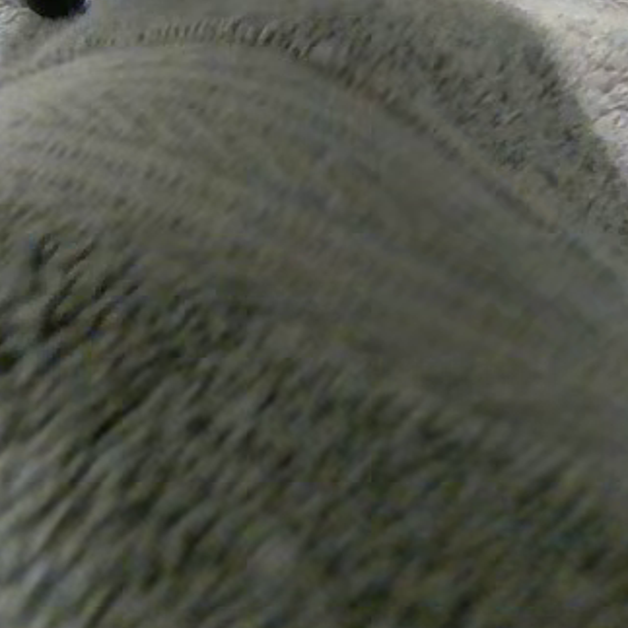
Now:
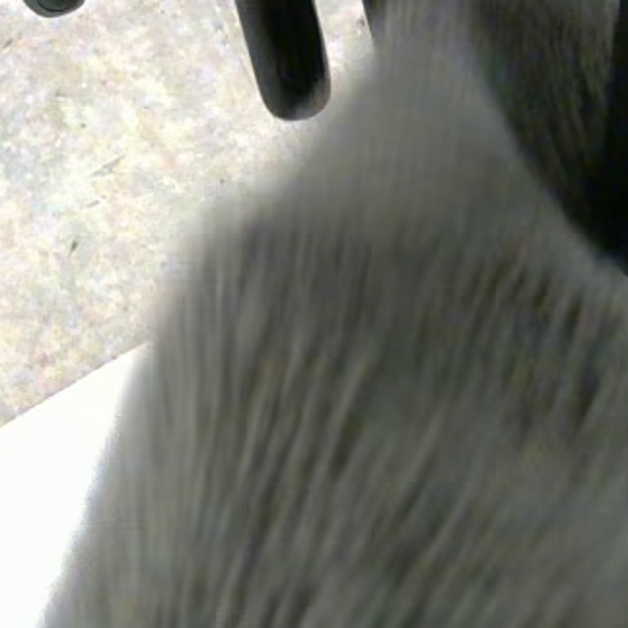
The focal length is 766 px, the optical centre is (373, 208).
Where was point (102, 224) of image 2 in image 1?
out of view
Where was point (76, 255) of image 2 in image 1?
out of view
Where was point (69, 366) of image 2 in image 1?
out of view
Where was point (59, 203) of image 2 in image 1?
out of view
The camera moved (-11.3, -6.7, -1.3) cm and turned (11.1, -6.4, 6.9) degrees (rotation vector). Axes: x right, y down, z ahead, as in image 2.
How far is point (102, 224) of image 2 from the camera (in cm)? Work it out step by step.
Match in image 1: out of view, so can't triangulate
Estimated depth ≈ 62.3 cm
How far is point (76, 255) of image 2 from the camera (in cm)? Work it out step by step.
Match in image 1: out of view, so can't triangulate
Estimated depth ≈ 61.8 cm
